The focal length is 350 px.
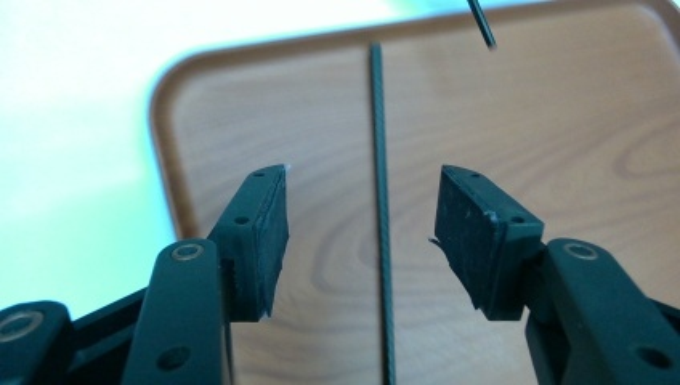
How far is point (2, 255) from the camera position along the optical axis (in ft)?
0.465

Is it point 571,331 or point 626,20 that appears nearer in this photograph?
point 571,331

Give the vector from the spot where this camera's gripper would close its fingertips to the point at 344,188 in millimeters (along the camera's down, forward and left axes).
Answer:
(-10, 67, 8)

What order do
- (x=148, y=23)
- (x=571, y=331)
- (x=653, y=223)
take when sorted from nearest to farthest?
1. (x=571, y=331)
2. (x=148, y=23)
3. (x=653, y=223)

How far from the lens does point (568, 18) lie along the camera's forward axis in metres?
0.246

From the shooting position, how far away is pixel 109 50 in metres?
0.168

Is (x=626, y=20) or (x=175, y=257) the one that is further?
(x=626, y=20)

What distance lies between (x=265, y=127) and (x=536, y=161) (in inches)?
6.44

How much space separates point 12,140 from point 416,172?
190mm

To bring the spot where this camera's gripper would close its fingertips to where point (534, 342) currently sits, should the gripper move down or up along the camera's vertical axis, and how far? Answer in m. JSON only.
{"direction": "down", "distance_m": 0.024}

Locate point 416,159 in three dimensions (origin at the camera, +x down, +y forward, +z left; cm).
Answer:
(-1.8, 19.4, -4.2)

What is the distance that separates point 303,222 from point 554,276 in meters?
0.120

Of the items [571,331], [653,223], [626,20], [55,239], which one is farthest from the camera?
[626,20]

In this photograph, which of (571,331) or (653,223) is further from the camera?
(653,223)

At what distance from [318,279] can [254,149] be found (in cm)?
7.1

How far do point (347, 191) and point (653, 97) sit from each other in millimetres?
245

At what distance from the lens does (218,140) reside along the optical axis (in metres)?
0.170

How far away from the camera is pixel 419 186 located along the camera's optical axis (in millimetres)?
191

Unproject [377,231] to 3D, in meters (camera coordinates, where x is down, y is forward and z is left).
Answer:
(0.020, 0.180, -0.019)

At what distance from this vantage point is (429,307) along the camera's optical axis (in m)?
0.178

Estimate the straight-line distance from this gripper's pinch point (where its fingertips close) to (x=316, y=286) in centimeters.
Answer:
6.9

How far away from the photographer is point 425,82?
0.206 metres

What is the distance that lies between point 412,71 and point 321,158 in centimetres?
7.9

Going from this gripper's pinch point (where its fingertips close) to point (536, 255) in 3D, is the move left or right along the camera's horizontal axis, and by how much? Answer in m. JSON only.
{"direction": "right", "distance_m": 0.035}

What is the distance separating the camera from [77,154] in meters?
0.156

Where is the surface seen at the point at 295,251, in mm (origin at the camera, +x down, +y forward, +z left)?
(28, 168, 21)

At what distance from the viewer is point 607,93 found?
24.0cm
